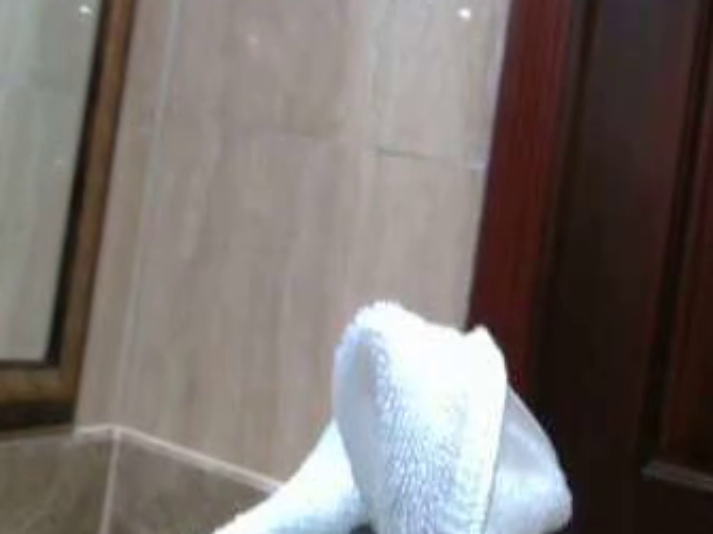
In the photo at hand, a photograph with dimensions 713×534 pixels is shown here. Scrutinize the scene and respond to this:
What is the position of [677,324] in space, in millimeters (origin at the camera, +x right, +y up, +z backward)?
(350, -47, -737)

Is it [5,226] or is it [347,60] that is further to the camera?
[5,226]

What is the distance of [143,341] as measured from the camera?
814mm

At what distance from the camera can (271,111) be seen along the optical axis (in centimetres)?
80.2

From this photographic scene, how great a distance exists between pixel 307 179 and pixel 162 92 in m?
0.20

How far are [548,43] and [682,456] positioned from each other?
0.36m

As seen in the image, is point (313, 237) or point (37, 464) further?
point (313, 237)

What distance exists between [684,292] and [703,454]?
0.431 ft

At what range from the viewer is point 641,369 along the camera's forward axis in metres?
0.74

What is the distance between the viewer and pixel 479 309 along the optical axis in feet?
2.22

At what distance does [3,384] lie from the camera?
0.62 metres

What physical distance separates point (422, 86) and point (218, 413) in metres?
0.35

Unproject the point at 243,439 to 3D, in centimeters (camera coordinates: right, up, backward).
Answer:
(-12.3, -14.3, -76.6)

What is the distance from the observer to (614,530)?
0.74 m

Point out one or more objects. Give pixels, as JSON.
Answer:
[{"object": "towel", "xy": [422, 458]}]

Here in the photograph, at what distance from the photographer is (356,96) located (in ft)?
2.54

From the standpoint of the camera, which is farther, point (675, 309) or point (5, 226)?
point (5, 226)

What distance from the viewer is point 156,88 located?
83.3 centimetres
